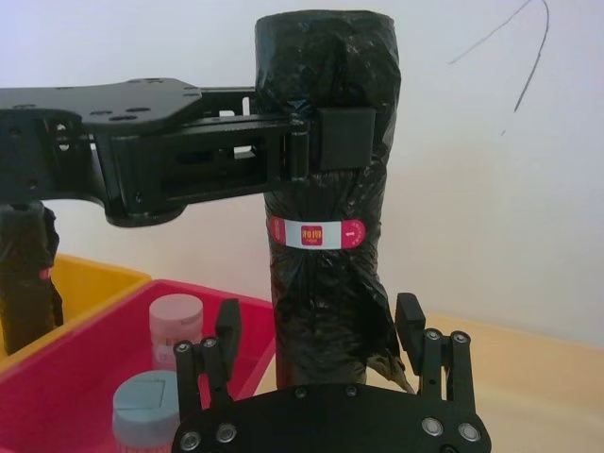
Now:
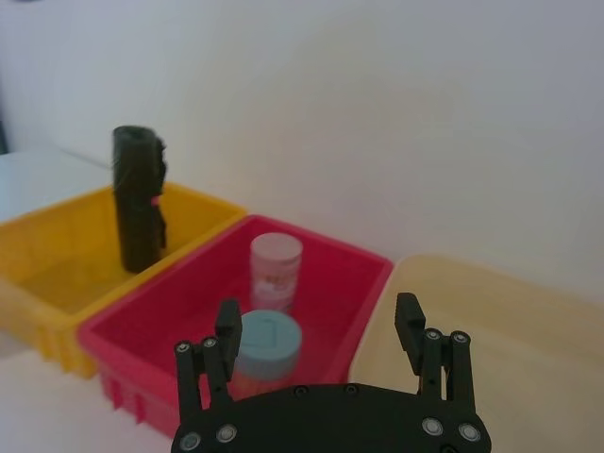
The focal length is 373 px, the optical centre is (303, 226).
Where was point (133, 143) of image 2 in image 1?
[15, 215]
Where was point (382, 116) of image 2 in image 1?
hidden
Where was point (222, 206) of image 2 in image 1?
[123, 274]
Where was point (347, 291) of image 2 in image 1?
[255, 345]
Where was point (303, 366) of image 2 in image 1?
hidden
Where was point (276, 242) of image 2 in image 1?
[174, 302]
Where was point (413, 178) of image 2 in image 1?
hidden
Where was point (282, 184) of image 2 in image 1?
[189, 247]
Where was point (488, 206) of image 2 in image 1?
[377, 249]
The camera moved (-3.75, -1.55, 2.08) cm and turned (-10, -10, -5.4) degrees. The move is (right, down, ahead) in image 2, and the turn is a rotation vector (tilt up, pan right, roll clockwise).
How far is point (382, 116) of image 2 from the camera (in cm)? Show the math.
Match in image 1: hidden, so can't triangulate
Estimated depth ~ 42.7 cm
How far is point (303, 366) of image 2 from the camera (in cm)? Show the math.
Match in image 1: hidden, so can't triangulate
Estimated depth ~ 33.9 cm
